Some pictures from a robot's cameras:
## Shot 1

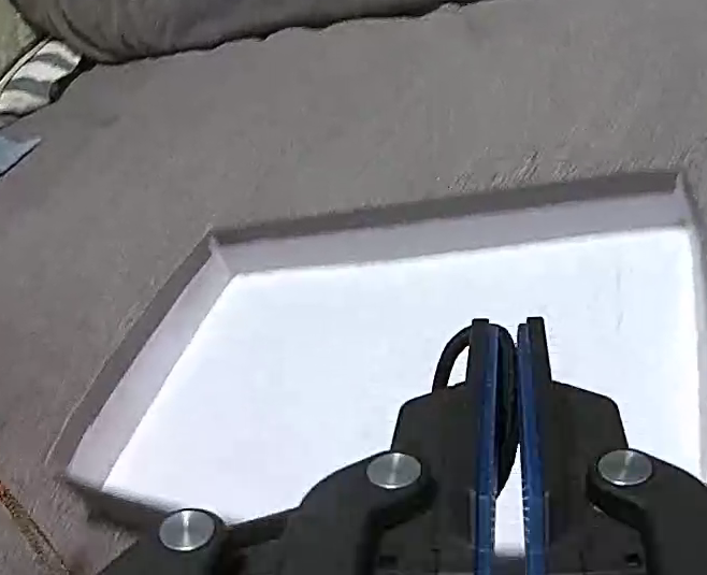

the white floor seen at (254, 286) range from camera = 41 centimetres
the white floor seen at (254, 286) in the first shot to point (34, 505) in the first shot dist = 20 centimetres
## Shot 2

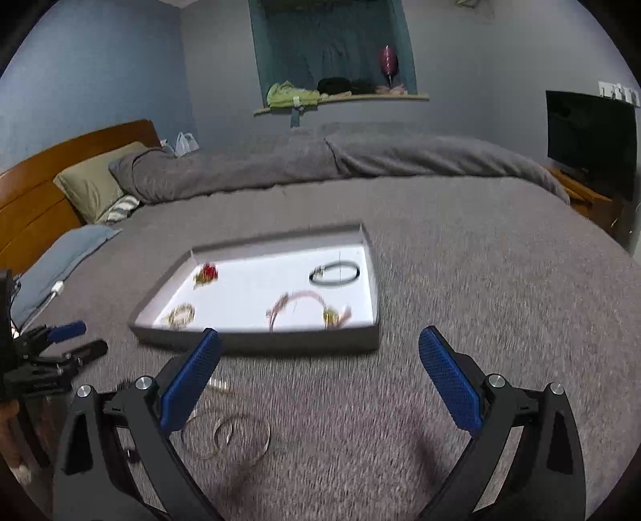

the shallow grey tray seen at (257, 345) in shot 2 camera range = 20 centimetres
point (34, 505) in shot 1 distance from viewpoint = 34 centimetres
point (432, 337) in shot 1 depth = 32 centimetres
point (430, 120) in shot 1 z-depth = 49 centimetres
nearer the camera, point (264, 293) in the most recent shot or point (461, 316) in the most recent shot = point (461, 316) in the most recent shot
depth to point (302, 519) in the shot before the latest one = 8 centimetres
